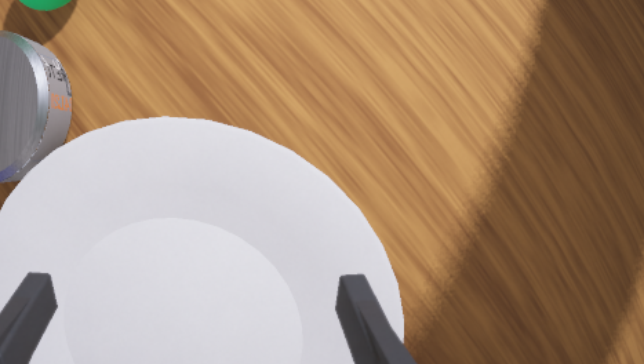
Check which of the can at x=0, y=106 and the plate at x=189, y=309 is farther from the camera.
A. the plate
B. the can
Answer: A. the plate
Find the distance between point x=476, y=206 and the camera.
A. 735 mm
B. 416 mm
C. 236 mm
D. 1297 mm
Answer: C. 236 mm
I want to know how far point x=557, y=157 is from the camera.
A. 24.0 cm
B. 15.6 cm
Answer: A. 24.0 cm
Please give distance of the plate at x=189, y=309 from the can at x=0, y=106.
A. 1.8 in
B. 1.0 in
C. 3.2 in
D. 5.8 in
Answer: D. 5.8 in
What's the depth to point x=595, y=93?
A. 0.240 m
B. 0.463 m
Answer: A. 0.240 m
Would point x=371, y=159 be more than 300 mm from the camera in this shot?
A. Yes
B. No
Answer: B. No
